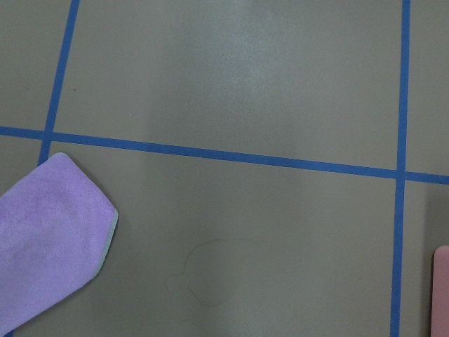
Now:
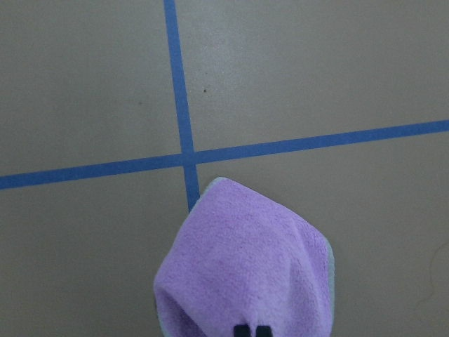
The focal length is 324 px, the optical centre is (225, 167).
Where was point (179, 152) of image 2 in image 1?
[43, 129]
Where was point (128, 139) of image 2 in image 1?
[12, 112]
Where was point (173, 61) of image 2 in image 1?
[60, 63]
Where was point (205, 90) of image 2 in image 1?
[75, 90]
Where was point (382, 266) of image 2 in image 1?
[153, 243]
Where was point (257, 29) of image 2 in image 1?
[128, 52]
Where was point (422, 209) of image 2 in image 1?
[200, 213]
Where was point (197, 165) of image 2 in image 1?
[52, 141]
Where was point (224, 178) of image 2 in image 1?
[64, 154]
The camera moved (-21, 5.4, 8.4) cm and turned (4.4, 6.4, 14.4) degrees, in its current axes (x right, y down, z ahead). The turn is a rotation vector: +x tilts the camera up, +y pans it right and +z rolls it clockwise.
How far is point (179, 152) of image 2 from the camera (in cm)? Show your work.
In image 1: (43, 129)
Lens distortion: small
Without the rotation = (43, 129) rotated by (-4.4, -6.4, -14.4) degrees = (-8, 206)
Disparity in x = -8 - 179 = -187 px
Pixels from centre = -8 - 225 = -233 px
Depth = (focal length × move right - pixels from centre × move ahead) / disparity = (324 × (-21) - (-233) × 8.4) / (-187) = (-6804 - (-1957.2)) / (-187) = -4846.8 / (-187) = 25.9 cm
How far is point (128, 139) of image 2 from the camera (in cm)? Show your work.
In image 1: (12, 112)
Lens distortion: small
Without the rotation = (12, 112) rotated by (-4.4, -6.4, -14.4) degrees = (-48, 197)
Disparity in x = -48 - 128 = -176 px
Pixels from centre = -48 - 225 = -273 px
Depth = (focal length × move right - pixels from centre × move ahead) / disparity = (324 × (-21) - (-273) × 8.4) / (-176) = (-6804 - (-2293.2)) / (-176) = -4510.8 / (-176) = 25.6 cm
